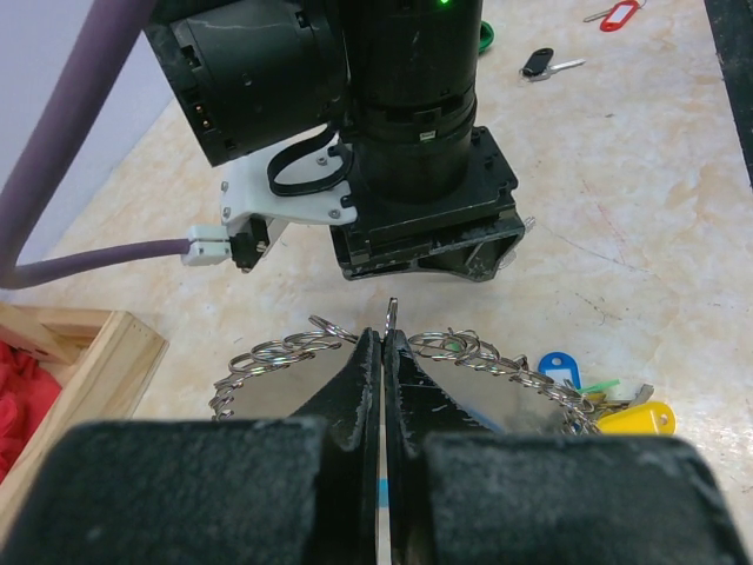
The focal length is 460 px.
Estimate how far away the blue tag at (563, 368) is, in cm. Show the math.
Actual span ≈ 2.3 cm
Edges: (543, 358), (579, 376)
Span in the image = sqrt((579 - 543)^2 + (376 - 358)^2) = 40 px
Distance from the camera = focal length * actual span / span in the image = 460 * 2.3 / 40 = 26.4 cm
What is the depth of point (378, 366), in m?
0.11
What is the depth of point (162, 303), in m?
0.43
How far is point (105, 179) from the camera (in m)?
0.63
